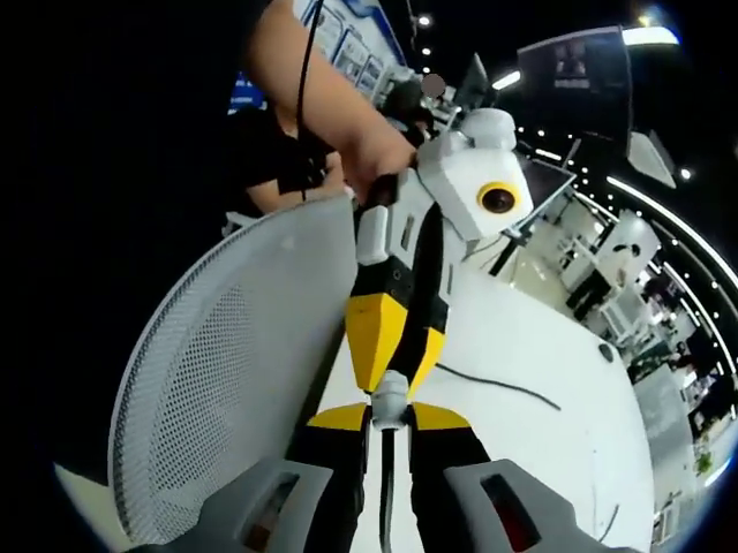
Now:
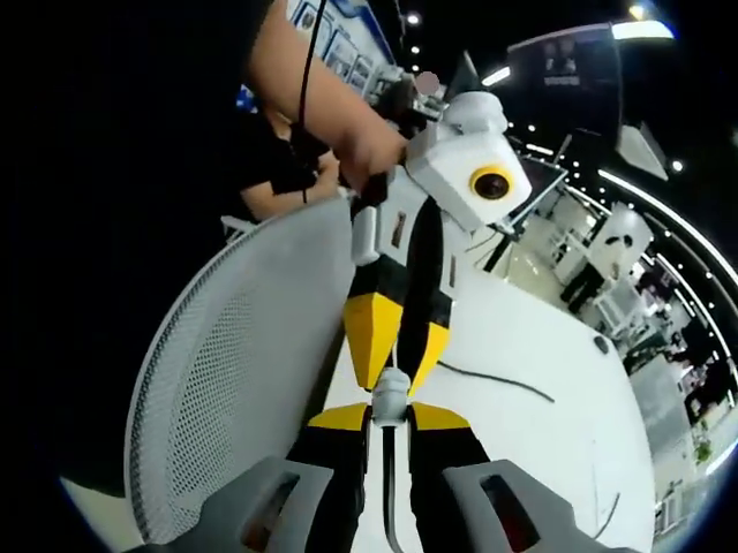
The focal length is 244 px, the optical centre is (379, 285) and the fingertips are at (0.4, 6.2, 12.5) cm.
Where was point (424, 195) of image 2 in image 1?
[431, 201]
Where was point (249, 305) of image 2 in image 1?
[246, 300]
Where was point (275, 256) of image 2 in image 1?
[273, 251]
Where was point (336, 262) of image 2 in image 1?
[336, 260]
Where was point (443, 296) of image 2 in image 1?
[441, 302]
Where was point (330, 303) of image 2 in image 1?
[329, 301]
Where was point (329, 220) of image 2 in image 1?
[328, 218]
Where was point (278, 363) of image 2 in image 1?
[274, 360]
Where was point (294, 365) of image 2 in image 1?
[291, 363]
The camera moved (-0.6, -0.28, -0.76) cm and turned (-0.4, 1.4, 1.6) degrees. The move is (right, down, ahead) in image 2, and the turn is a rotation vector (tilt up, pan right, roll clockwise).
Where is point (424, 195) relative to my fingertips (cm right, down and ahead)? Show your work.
Same point in image 1: (431, 201)
Lens distortion: small
Corrected for the turn = (431, 201) rotated by (0.4, -1.4, -1.6) degrees = (423, 198)
Parallax in y = 198 − 195 = 3 px, too small to triangulate
Estimated depth ≈ 15.2 cm
Right of the camera ≈ 3.0 cm
Down from the camera ≈ -6.0 cm
From the fingertips = (right, down, depth) − fingertips = (3.0, -6.0, 15.2) − (0.4, 6.2, 12.5) = (2.6, -12.2, 2.7) cm
Between the fingers? no
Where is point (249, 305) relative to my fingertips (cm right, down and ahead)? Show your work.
Same point in image 1: (246, 300)
Lens distortion: too large to triangulate
Estimated depth ≈ 20.6 cm
Right of the camera ≈ -12.2 cm
Down from the camera ≈ 1.9 cm
From the fingertips = (right, down, depth) − fingertips = (-12.2, 1.9, 20.6) − (0.4, 6.2, 12.5) = (-12.6, -4.3, 8.1) cm
Between the fingers? no
